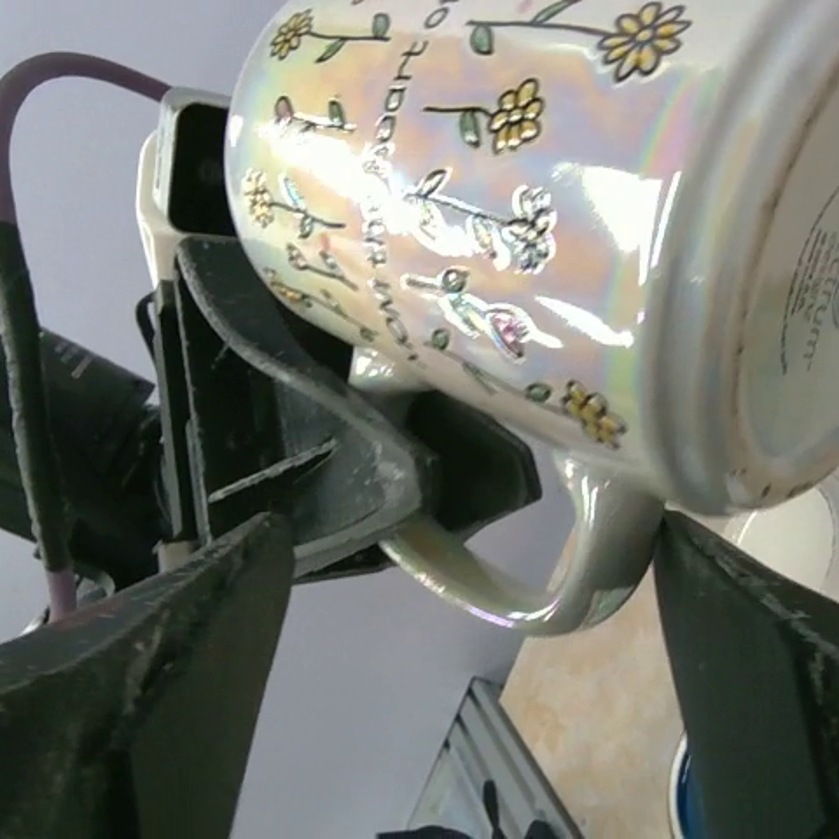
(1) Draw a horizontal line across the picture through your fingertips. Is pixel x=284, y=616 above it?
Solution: no
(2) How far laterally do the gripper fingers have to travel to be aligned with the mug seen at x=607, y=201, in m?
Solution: 0.019 m right
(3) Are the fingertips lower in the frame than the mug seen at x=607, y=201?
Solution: yes
